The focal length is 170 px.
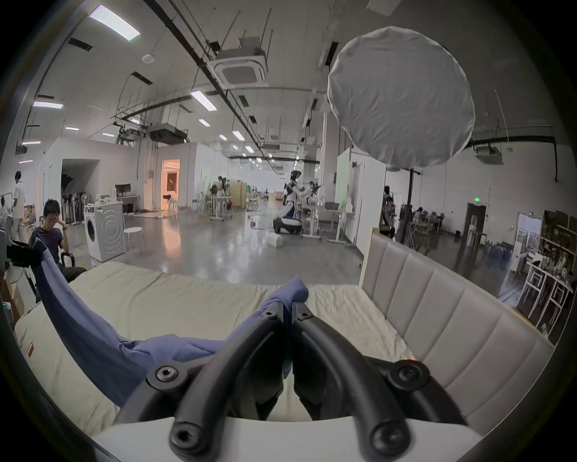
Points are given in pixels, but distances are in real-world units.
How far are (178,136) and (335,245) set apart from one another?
705.0 centimetres

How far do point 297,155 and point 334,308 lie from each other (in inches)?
275.95

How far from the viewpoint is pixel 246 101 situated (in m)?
5.446

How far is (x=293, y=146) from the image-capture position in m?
6.938

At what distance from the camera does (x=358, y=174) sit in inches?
132.82

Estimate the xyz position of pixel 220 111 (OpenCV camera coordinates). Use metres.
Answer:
(-2.742, -4.792, 5.392)

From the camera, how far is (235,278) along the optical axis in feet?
6.330

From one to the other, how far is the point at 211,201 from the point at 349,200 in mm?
4832

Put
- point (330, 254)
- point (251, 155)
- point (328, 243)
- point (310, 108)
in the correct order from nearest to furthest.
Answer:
1. point (330, 254)
2. point (328, 243)
3. point (310, 108)
4. point (251, 155)

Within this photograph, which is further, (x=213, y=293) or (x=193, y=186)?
(x=193, y=186)

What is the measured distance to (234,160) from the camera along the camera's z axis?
21.967ft

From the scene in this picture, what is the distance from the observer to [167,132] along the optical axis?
4.618 meters

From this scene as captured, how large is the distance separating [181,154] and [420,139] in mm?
7773

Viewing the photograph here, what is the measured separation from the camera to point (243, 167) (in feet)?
22.140

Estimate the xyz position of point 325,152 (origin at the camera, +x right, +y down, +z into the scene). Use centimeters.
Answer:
(125.5, -269.3, 531.2)

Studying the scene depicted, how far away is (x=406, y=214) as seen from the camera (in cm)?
110.5

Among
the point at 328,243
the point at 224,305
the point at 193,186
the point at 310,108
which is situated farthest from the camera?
the point at 193,186

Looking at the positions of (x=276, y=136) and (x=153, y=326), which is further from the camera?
(x=276, y=136)

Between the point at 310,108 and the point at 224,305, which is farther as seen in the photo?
the point at 310,108

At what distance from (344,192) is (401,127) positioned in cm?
308.1

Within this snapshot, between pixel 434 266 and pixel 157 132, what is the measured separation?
7.807m

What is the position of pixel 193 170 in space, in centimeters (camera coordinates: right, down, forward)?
(-382.9, -245.1, 593.3)

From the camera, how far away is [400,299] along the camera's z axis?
23.75 inches
